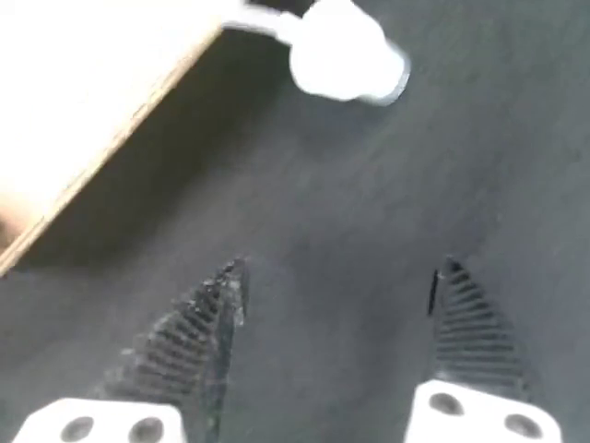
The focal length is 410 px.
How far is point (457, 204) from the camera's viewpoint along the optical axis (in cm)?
19.0

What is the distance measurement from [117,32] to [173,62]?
2.1cm

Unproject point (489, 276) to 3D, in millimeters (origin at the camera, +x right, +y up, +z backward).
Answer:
(90, -26, -201)

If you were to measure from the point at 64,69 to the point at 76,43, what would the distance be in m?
0.010

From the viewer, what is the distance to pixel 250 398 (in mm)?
186

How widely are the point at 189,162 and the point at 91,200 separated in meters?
0.038

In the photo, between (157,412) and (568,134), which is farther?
(568,134)

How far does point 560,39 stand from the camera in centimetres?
18.4

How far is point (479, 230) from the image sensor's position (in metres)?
0.195

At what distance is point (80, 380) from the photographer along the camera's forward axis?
0.554 ft

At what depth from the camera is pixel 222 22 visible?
151mm

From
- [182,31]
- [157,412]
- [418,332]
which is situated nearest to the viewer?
[157,412]

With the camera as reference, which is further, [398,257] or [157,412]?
[398,257]

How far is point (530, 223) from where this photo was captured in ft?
0.657

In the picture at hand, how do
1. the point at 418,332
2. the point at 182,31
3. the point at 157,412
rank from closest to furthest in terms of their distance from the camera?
1. the point at 157,412
2. the point at 182,31
3. the point at 418,332

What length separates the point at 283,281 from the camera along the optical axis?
17.9 cm

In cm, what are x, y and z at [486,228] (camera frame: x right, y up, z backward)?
(8.6, -0.3, -19.6)

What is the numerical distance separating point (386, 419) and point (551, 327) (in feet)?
0.319

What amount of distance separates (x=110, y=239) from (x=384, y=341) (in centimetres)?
12.8

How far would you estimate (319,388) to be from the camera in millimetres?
193

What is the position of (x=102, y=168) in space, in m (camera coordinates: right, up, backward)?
(-0.074, 0.020, -0.155)

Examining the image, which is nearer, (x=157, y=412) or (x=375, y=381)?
(x=157, y=412)

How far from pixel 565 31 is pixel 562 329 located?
145 millimetres
